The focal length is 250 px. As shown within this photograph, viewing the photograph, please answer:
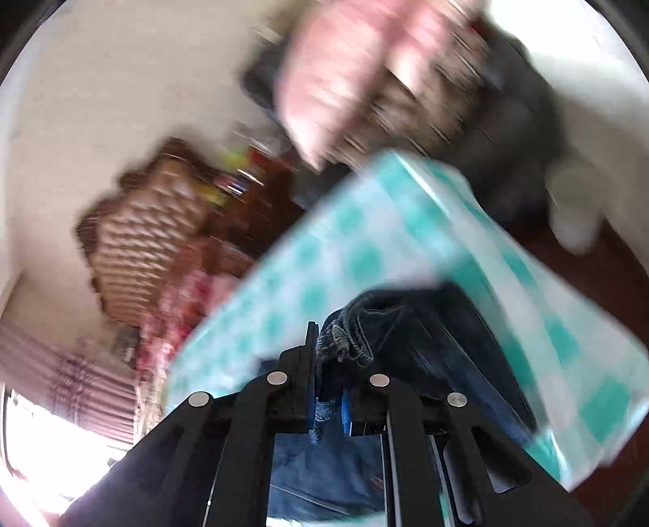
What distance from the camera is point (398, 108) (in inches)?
21.03

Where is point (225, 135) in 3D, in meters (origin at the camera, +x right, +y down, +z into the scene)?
(-0.588, -0.782, 1.229)

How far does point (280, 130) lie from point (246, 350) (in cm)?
106.6

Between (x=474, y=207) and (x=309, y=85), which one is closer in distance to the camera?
(x=474, y=207)

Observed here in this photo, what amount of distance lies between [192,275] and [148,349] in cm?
82.8

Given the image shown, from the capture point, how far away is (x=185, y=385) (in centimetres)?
72.4

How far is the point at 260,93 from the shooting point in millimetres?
929

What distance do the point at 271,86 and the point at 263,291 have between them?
0.931 m

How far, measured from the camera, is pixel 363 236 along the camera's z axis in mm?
415

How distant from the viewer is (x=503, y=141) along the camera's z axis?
471 mm

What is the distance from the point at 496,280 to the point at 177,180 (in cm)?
160.0

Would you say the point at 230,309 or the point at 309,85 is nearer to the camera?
the point at 309,85

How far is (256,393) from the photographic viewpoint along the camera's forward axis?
0.065m

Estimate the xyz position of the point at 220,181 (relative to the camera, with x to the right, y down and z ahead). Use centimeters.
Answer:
(-63.8, -53.0, 135.0)

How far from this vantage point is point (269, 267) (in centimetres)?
60.3

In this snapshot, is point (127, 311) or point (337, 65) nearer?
point (337, 65)

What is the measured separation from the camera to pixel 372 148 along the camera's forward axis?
57.6 cm

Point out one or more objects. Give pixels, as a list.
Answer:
- pants (389, 324)
